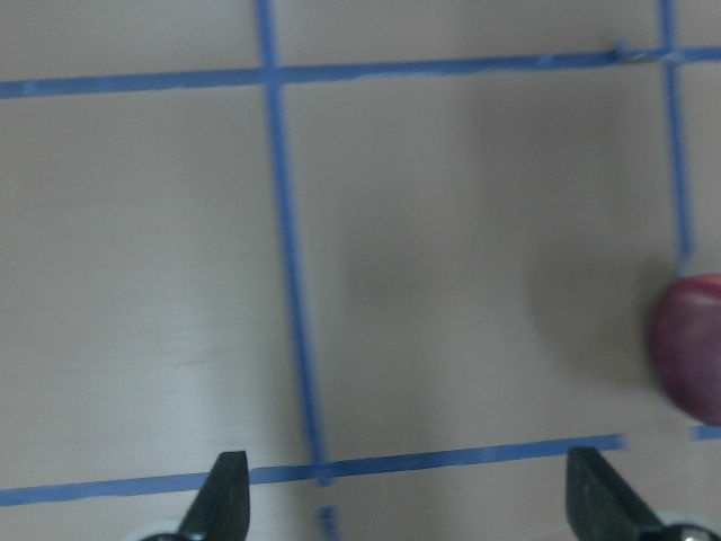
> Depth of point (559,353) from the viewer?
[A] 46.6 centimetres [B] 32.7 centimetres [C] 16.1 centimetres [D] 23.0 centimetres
B
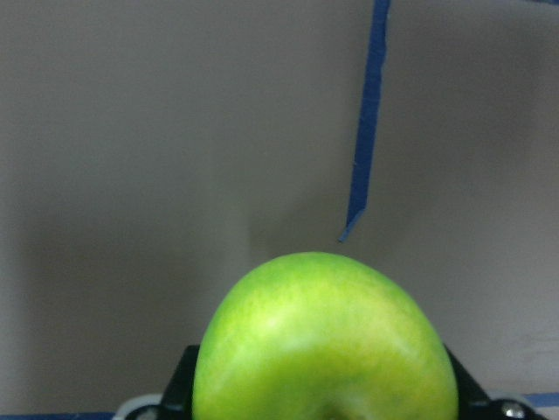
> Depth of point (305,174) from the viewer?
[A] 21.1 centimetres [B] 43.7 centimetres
A
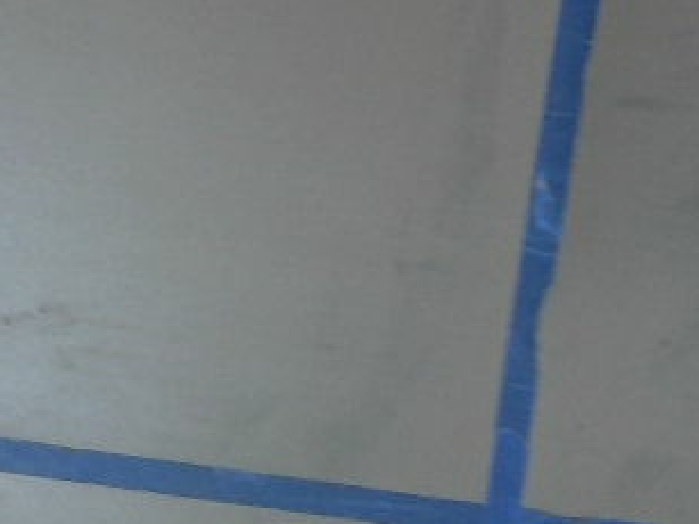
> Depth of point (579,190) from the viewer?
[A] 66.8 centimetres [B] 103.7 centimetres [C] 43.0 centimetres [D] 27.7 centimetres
D
